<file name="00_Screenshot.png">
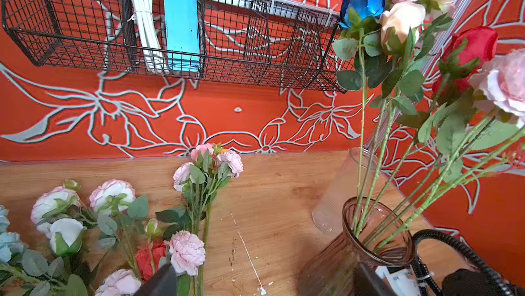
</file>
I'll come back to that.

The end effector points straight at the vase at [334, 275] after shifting 11.6 centimetres right and 23.3 centimetres down.
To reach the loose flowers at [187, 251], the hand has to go left.
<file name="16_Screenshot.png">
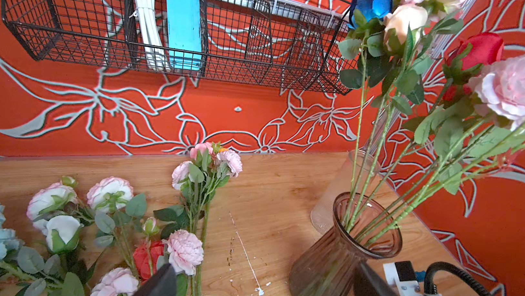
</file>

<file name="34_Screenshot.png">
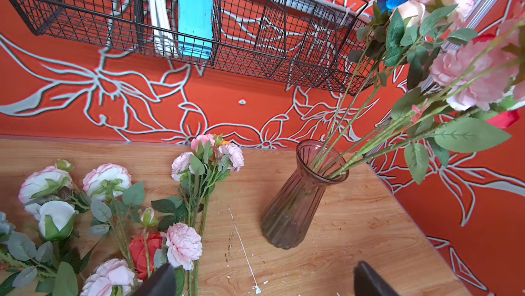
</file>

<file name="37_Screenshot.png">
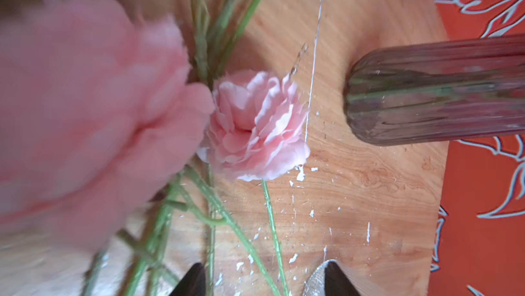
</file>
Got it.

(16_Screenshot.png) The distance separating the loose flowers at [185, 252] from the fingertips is 30.3 centimetres.
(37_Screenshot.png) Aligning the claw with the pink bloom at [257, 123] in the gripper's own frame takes 0.2 centimetres left and 4.8 centimetres up.
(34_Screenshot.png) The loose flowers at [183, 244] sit 29.2 centimetres from the gripper's fingertips.
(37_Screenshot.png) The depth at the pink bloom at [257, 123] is 11.3 centimetres.
